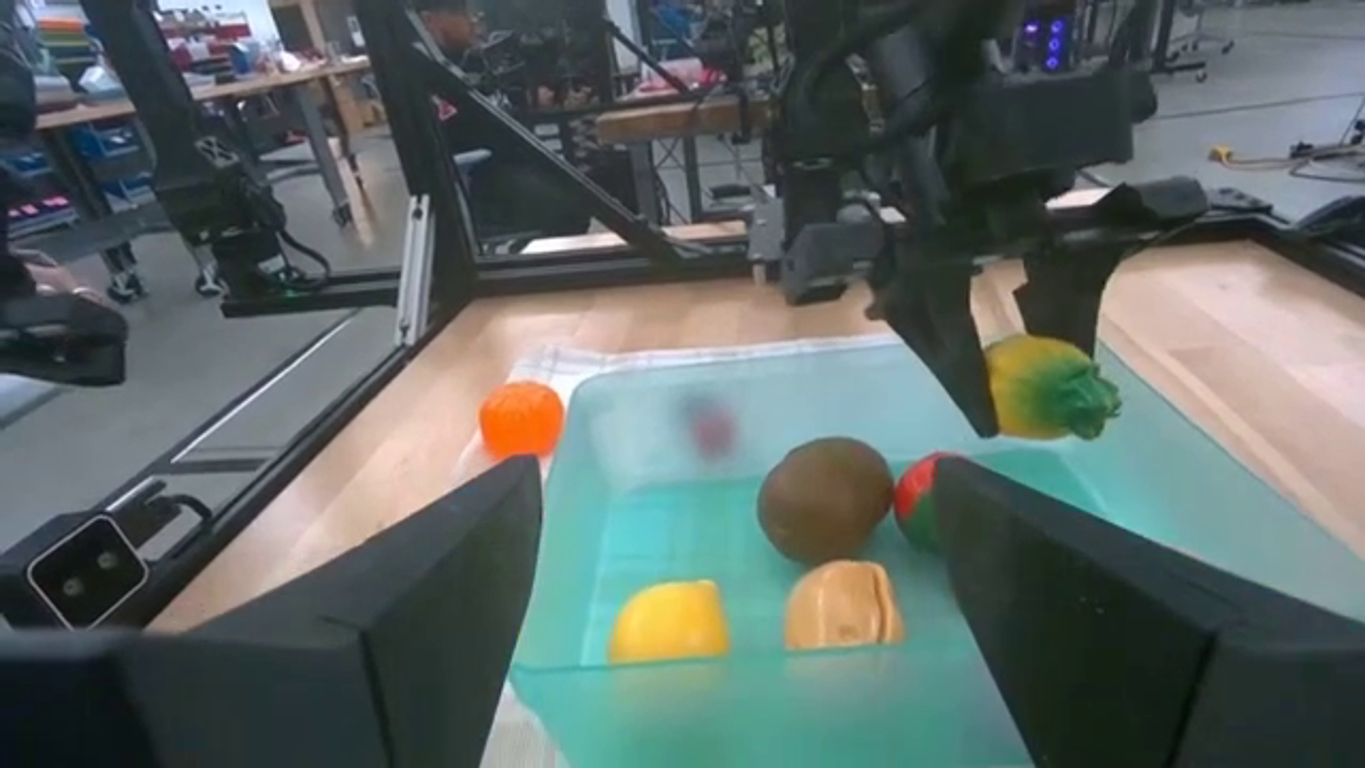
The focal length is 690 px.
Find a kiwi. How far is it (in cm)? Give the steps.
Location: (826, 491)
Opposite edges: (777, 549), (875, 451)
Span in pixels = √((875 - 777)² + (549 - 451)²) = 139 px
True span ≈ 6.1 cm
Depth = focal length · true span / span in pixels = 690 · 6.1 / 139 = 30.3 cm
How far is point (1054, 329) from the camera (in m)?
0.317
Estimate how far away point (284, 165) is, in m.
4.726
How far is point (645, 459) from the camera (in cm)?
37.9
